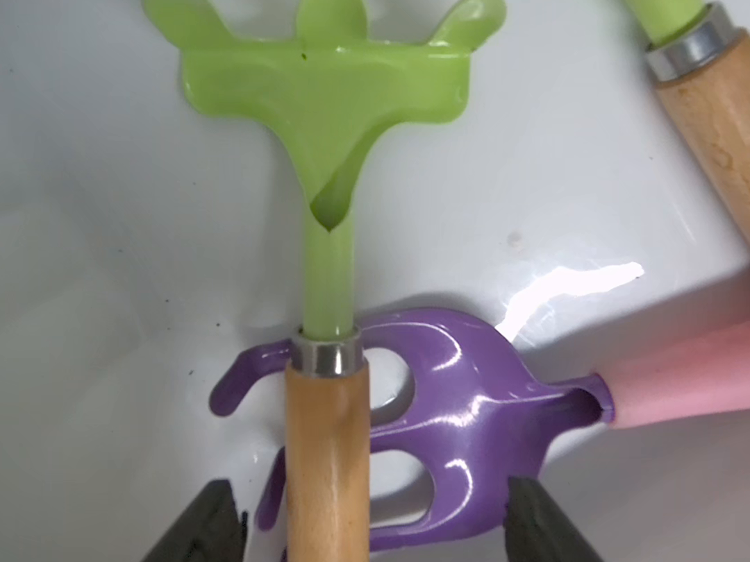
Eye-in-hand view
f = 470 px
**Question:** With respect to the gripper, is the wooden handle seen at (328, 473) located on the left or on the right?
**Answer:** Left, judging by the image.

